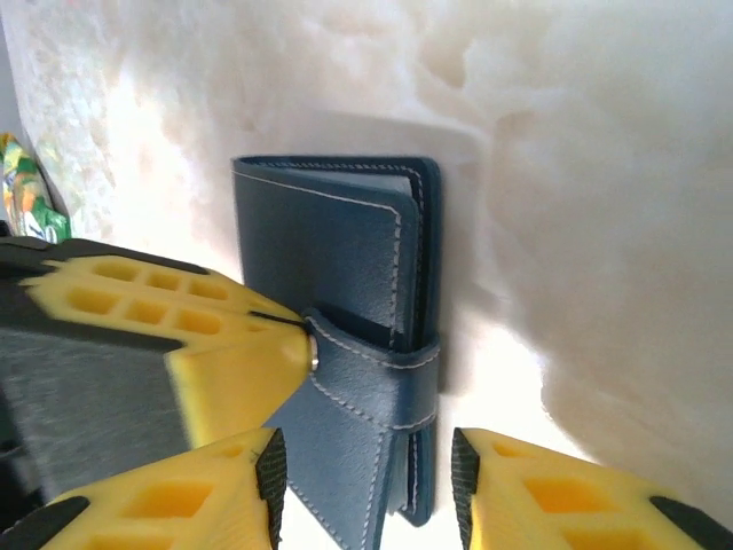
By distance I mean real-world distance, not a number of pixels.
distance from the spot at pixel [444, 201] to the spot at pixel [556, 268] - 3cm.
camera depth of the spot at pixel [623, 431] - 9cm.
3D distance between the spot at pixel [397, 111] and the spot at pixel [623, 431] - 9cm.
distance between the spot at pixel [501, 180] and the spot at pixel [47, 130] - 46cm.
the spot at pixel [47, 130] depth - 40cm.
